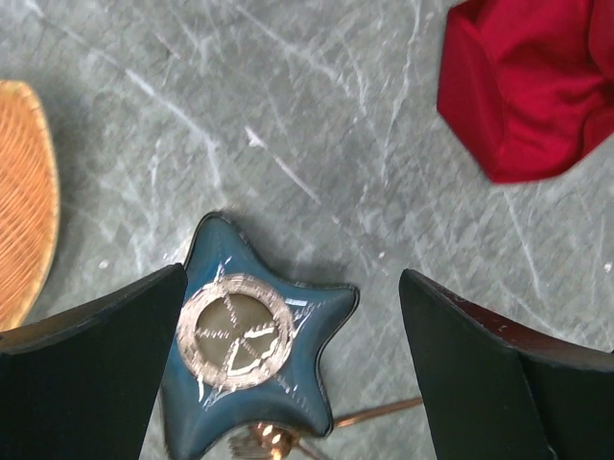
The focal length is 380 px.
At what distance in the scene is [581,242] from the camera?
38.3cm

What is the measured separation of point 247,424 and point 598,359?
31.2 cm

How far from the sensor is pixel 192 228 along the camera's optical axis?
343mm

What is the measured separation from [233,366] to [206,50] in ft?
0.94

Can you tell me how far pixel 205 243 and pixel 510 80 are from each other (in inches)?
12.83

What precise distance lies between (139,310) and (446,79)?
0.34m

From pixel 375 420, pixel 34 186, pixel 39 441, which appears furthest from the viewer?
pixel 375 420

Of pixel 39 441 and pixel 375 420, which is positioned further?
pixel 375 420

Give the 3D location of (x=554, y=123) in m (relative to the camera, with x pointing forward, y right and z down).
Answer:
(0.366, 0.245, -0.108)

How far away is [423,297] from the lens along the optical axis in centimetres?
11.9

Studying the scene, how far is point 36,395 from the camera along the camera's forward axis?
6.9cm

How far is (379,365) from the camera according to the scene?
1.214 ft

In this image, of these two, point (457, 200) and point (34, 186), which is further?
point (457, 200)

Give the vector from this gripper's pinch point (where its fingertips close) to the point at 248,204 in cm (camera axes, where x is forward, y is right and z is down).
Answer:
(19.7, -4.6, -4.3)

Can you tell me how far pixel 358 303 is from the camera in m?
0.33

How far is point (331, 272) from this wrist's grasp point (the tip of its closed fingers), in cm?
21.2

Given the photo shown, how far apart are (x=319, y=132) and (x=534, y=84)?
217 mm

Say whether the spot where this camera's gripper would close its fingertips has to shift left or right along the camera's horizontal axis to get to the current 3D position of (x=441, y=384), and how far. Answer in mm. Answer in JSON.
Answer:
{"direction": "right", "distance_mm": 44}

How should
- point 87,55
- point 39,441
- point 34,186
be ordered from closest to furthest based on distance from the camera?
point 39,441 → point 34,186 → point 87,55

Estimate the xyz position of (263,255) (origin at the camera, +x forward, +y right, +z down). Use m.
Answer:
(0.351, -0.039, 0.021)

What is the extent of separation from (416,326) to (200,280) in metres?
0.24

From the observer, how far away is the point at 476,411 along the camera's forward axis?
0.08 m

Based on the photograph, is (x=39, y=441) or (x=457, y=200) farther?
(x=457, y=200)

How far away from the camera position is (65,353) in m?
0.08

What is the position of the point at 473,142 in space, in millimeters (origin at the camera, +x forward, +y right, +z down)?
(358, 161, -87)

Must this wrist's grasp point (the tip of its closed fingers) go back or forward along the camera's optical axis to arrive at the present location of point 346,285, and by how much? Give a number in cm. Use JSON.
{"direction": "forward", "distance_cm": 17.2}

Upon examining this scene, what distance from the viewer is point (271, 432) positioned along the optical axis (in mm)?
352
